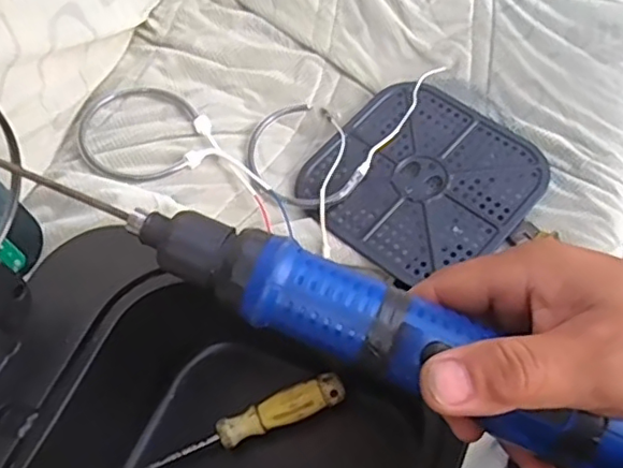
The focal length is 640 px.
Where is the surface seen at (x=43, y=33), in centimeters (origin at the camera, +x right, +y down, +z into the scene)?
(-24.7, -18.5, 58.6)

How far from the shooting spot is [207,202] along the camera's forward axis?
0.64 metres

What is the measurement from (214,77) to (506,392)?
574 millimetres

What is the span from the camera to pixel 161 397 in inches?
21.18

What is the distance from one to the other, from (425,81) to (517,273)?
50.2 centimetres

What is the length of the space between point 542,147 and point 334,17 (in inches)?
11.49

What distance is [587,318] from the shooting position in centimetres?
25.0

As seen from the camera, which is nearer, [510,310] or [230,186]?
[510,310]

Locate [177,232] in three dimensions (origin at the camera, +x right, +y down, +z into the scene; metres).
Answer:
(-0.060, -0.001, 0.284)

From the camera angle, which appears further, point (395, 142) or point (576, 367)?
point (395, 142)

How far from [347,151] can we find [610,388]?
491 mm

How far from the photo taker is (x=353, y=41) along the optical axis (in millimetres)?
765

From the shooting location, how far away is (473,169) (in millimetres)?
680

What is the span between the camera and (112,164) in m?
0.64

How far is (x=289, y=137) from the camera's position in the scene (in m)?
0.72

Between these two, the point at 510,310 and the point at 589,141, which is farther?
the point at 589,141

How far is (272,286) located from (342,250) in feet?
1.22

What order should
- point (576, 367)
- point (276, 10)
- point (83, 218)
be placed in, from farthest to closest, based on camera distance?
point (276, 10), point (83, 218), point (576, 367)

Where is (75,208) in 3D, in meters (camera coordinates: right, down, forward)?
(-0.230, -0.025, 0.620)

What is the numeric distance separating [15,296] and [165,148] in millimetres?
268

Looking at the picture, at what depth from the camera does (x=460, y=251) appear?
24.87 inches

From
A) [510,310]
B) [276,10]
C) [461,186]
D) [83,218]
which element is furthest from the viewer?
[276,10]

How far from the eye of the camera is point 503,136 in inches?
27.39
